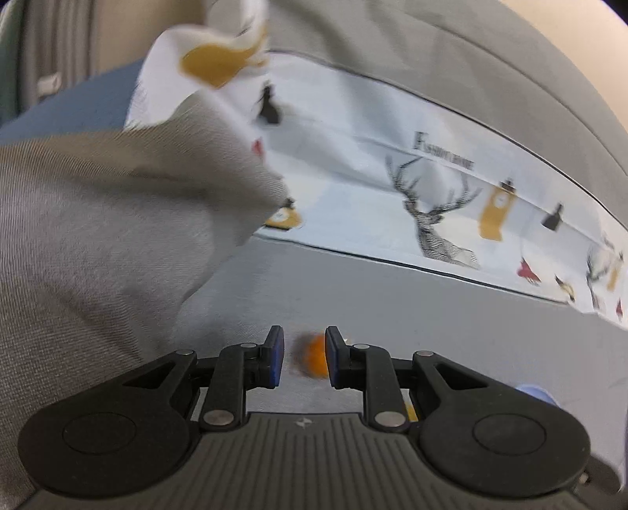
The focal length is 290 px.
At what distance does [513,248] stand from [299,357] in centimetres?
49.6

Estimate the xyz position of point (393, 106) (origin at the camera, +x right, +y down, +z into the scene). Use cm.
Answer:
(12.4, -22.5, 36.5)

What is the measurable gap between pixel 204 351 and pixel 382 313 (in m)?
0.19

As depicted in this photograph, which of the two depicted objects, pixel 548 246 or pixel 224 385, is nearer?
pixel 224 385

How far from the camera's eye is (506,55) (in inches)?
11.79

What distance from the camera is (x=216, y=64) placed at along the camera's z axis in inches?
8.08

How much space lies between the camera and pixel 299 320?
0.28m

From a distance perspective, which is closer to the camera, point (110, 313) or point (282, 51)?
point (110, 313)

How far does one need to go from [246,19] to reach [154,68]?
8.0 centimetres

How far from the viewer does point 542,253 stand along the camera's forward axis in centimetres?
50.1

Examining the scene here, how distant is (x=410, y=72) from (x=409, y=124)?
0.08 meters

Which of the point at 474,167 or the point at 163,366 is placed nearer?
the point at 163,366

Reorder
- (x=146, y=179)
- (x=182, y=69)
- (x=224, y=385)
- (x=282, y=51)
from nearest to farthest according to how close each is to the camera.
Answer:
(x=224, y=385) < (x=146, y=179) < (x=182, y=69) < (x=282, y=51)

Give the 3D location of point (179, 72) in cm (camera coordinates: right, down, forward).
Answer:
(-10.5, -15.8, 18.7)

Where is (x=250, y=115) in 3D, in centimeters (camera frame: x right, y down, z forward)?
(-6.5, -16.8, 30.0)

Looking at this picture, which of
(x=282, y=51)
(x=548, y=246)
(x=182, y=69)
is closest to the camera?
(x=182, y=69)

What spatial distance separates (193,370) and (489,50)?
0.54 metres

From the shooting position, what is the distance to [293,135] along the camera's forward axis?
374 mm

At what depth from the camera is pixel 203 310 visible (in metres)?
0.26

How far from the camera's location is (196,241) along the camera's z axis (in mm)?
167

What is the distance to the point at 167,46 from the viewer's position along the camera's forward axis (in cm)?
15.9

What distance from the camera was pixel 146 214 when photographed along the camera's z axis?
135mm

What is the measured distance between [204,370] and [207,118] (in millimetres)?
90
